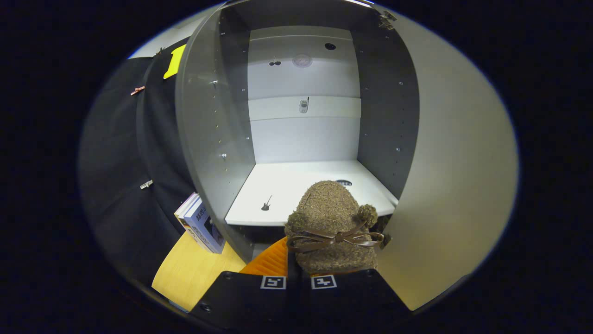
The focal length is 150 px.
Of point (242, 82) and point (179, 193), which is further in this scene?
point (179, 193)

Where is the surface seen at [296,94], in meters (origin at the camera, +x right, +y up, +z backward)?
(-0.010, 0.259, -0.386)

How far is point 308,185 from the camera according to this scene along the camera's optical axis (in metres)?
0.343

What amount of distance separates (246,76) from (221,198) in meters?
0.391

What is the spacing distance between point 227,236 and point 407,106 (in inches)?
16.96

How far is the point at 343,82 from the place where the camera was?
36.7cm

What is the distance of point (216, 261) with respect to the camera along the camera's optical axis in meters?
0.417

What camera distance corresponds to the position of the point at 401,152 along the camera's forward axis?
0.248 meters

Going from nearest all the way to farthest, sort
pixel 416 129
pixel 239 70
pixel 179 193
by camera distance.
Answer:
pixel 416 129
pixel 239 70
pixel 179 193

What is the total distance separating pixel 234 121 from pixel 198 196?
1.115 feet

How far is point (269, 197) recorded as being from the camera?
0.297m

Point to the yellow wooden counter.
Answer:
(190, 273)

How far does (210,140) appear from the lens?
0.689ft

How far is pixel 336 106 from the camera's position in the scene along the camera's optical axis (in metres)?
0.404

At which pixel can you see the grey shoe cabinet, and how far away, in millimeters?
(208,125), 202 millimeters

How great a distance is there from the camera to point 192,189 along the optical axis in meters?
0.730

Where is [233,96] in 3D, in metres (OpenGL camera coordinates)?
(-0.152, 0.201, -0.282)

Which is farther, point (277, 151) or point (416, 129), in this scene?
point (277, 151)

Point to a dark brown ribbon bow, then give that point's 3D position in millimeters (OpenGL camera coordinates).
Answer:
[338,237], at (29, -56, -104)

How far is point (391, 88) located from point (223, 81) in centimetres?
34.6
